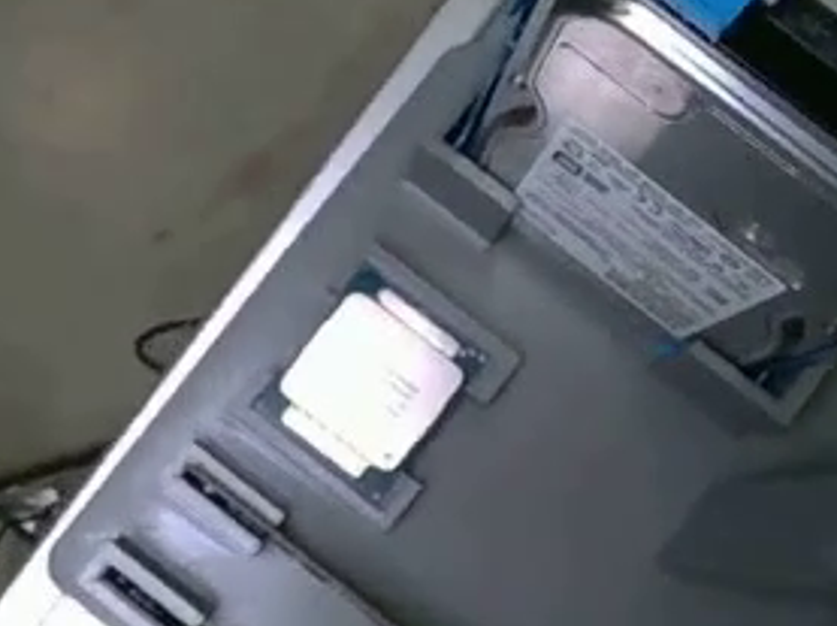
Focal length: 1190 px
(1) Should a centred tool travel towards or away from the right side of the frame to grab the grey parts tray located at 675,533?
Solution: towards
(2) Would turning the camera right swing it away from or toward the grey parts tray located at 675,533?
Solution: toward
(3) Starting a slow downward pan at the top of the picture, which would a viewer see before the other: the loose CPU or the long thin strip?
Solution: the loose CPU
